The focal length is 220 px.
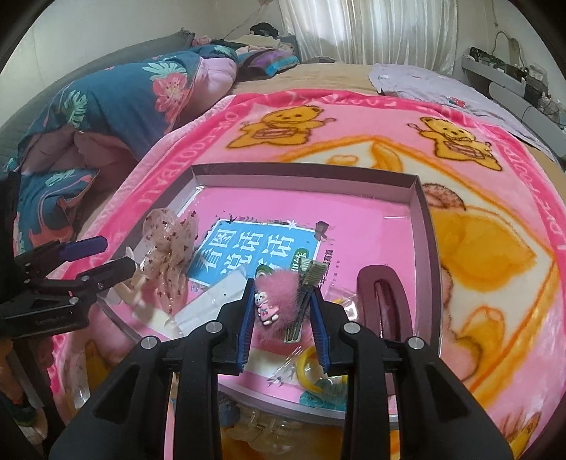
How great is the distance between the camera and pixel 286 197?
0.844ft

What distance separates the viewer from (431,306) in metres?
0.120

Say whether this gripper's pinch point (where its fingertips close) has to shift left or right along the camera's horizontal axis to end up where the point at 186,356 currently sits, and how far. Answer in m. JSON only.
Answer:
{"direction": "left", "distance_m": 0.031}

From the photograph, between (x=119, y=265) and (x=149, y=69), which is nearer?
(x=119, y=265)

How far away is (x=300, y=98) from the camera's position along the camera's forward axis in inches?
19.72

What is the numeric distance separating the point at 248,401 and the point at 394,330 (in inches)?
3.97

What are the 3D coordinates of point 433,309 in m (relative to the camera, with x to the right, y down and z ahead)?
(0.105, 0.053, 0.115)

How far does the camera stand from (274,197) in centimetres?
26.1

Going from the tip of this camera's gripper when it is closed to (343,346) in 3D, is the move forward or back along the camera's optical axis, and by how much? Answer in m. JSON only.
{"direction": "back", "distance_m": 0.061}

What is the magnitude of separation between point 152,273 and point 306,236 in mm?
159

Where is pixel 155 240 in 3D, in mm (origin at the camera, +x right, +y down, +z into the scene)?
(-127, 8, 196)

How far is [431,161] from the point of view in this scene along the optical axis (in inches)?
10.49

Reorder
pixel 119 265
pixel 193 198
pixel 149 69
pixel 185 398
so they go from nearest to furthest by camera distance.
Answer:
1. pixel 185 398
2. pixel 119 265
3. pixel 193 198
4. pixel 149 69

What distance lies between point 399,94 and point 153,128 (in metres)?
0.661

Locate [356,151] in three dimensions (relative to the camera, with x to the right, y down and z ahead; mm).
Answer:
(117, -125, 306)

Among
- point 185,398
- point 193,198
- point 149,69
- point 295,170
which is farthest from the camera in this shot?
point 149,69

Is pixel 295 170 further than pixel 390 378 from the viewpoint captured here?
Yes

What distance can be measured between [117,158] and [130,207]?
8.92 inches

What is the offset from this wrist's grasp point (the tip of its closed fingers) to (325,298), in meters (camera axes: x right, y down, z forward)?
(0.035, 0.016, 0.036)

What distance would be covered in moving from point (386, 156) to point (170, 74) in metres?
0.543

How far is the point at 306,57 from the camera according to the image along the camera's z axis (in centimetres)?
187.6

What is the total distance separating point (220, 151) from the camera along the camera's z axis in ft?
1.258

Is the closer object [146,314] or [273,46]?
[146,314]

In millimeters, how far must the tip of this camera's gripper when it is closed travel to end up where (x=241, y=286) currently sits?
51

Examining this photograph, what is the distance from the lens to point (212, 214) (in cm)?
26.3

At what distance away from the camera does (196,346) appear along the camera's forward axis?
0.063 meters

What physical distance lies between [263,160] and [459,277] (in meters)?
0.307
